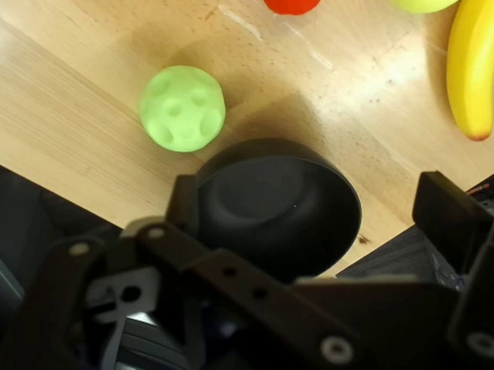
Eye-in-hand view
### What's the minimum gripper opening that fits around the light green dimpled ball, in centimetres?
6.3 cm.

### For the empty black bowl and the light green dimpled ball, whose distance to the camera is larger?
The empty black bowl.

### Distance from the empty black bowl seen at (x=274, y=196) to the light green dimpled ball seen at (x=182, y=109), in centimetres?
16.0 cm.

